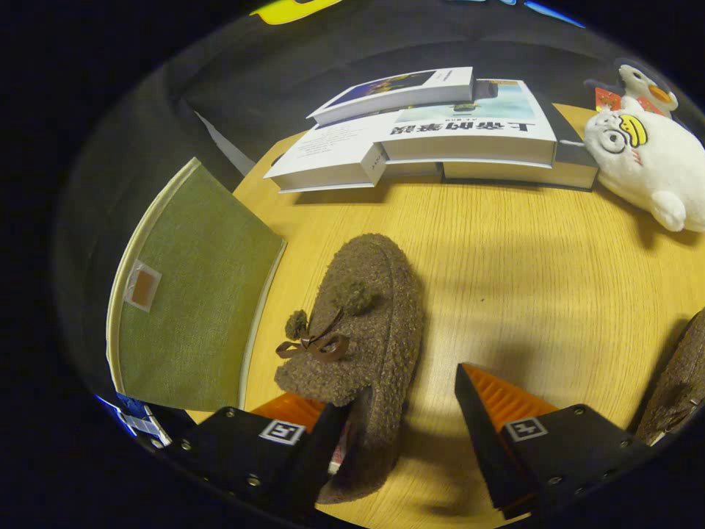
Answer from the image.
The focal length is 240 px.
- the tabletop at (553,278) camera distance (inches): 5.4
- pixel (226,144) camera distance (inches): 31.7
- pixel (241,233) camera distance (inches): 10.0
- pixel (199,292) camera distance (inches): 8.1
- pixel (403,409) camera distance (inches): 5.8
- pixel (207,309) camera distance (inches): 8.4
